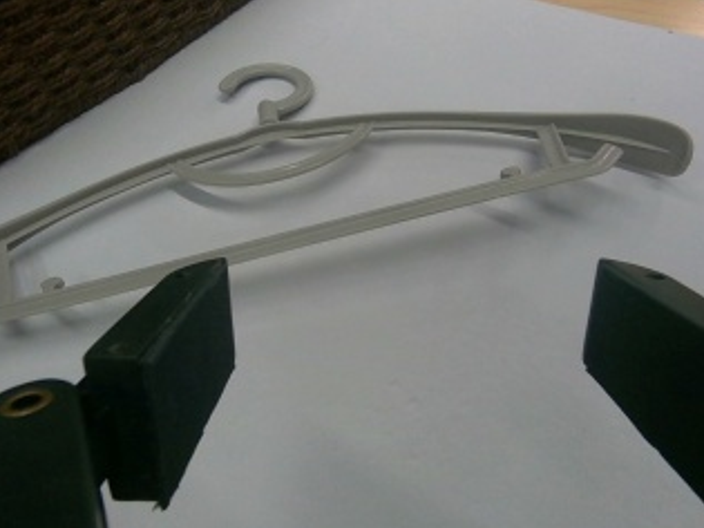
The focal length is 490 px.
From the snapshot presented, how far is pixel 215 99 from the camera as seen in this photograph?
0.338 m

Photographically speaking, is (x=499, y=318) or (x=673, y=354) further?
(x=499, y=318)

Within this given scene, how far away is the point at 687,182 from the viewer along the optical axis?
0.260m

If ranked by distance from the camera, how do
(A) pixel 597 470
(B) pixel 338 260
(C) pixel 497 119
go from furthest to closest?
(C) pixel 497 119 → (B) pixel 338 260 → (A) pixel 597 470

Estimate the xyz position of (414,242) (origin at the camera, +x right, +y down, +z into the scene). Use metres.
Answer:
(0.033, -0.011, 0.252)

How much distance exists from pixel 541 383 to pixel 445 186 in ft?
0.394

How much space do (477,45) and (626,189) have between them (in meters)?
0.156

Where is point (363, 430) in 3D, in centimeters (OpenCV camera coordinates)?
(0.5, 6.9, 20.0)

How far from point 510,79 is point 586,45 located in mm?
68

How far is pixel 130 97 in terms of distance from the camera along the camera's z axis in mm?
349

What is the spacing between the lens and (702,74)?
30.9cm

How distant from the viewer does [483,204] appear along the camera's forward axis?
0.861ft

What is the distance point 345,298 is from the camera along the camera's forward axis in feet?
0.777

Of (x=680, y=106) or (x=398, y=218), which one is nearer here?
(x=398, y=218)

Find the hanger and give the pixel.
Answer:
(338, 175)

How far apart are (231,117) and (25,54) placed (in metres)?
0.125

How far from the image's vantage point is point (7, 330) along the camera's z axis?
0.244 metres

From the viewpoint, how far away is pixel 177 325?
7.6cm
